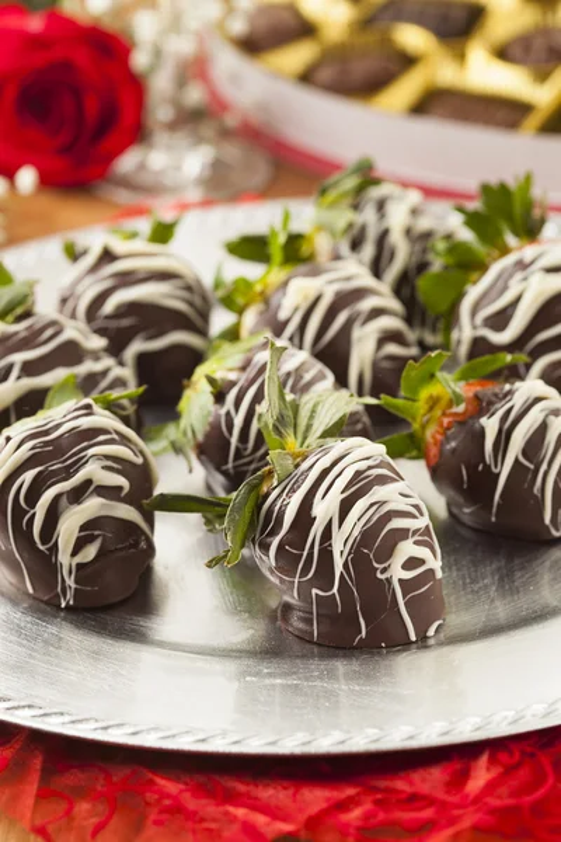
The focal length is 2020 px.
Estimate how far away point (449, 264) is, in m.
0.510
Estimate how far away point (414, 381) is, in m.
0.441
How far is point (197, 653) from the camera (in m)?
0.423
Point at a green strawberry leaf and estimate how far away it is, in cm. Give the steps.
Position in the image: (276, 406)
Endpoints: (271, 340), (279, 449)
Size in pixels = sqrt((279 - 271)**2 + (449 - 340)**2) = 109 px
Physical size ~ 2.3 cm
Depth = focal length * physical size / size in pixels = 2020 * 2.3 / 109 = 42.6 cm
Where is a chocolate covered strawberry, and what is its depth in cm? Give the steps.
Position in the image: (330, 528)
Endpoints: (268, 362), (408, 640)
Size in pixels = sqrt((408 - 268)**2 + (640 - 362)**2) = 311 px
Physical size ~ 6.3 cm
Depth = focal length * physical size / size in pixels = 2020 * 6.3 / 311 = 40.9 cm
